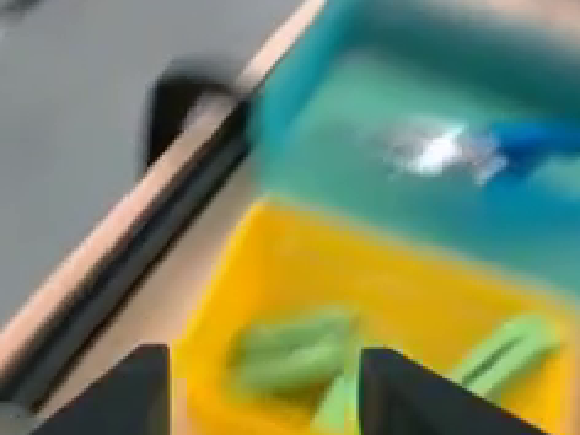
From the camera, how far is the spot at pixel 455,94?
Answer:
55.5 centimetres
From the camera, how far is the spot at pixel 190,227?
Answer:
43.0 centimetres
From the camera, how far is the spot at pixel 87,278?
Answer:
38.0 centimetres
From the camera, how far is the spot at pixel 1,50?
Answer:
186.8 centimetres
From the camera, how far is the spot at pixel 62,423?
Answer:
7.7 centimetres
From the camera, how far is the spot at pixel 519,246?
Answer:
44.4 centimetres
